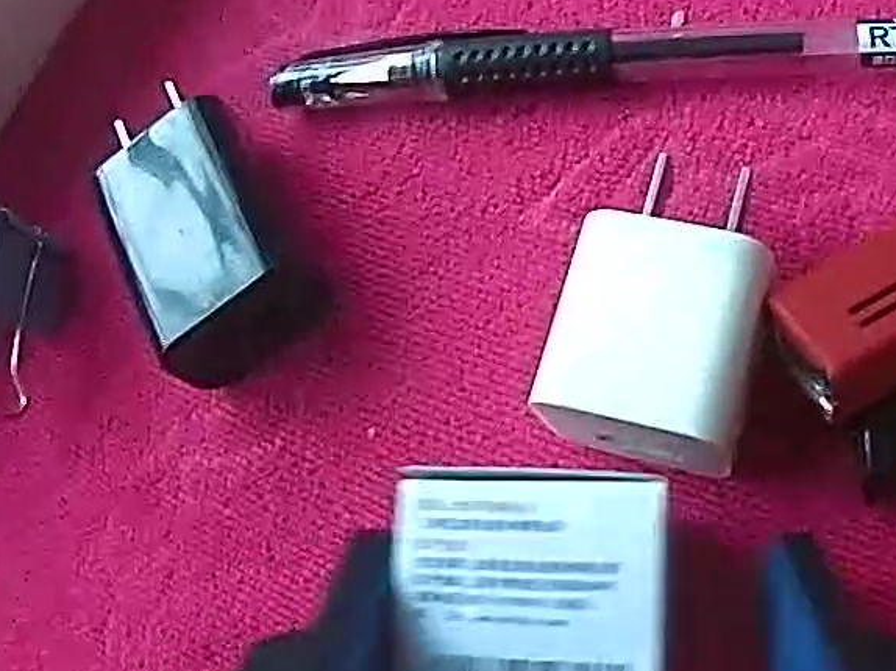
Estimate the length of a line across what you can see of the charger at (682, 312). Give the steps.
Physical size ≈ 2.6 cm
Edges: (563, 284), (756, 330)
Size in the image = √((756 − 563)² + (330 − 284)²) = 198 px
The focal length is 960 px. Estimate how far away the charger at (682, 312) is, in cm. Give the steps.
Depth = focal length × physical size ÷ size in the image = 960 × 2.6 ÷ 198 = 12.6 cm
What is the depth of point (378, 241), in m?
0.161
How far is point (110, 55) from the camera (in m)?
0.189
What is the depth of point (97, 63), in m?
0.189
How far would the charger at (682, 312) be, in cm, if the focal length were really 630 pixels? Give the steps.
Depth = focal length × physical size ÷ size in the image = 630 × 2.6 ÷ 198 = 8.3 cm
